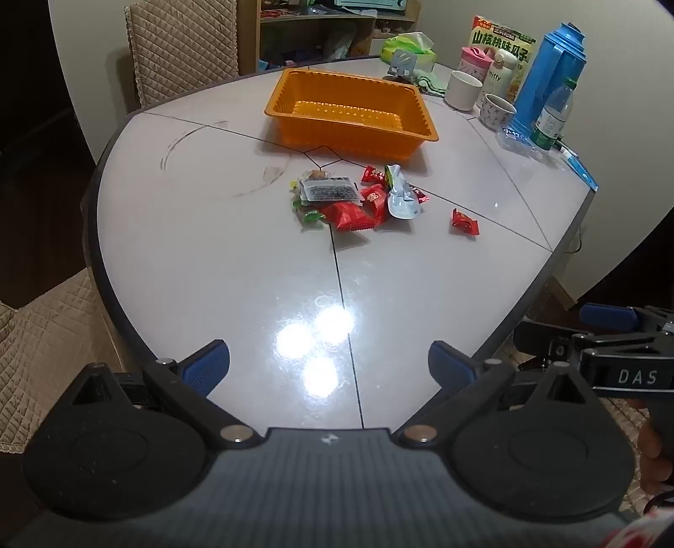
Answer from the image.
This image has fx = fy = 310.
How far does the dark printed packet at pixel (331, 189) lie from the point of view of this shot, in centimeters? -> It's roughly 40cm from the lens.
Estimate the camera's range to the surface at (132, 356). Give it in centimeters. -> That's 28cm.
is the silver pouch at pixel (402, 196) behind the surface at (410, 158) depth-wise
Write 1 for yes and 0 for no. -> 0
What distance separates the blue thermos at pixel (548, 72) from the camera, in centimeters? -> About 49cm.
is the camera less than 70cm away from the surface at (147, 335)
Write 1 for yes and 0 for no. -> 1
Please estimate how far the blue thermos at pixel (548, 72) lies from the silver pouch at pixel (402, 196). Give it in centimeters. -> 55cm
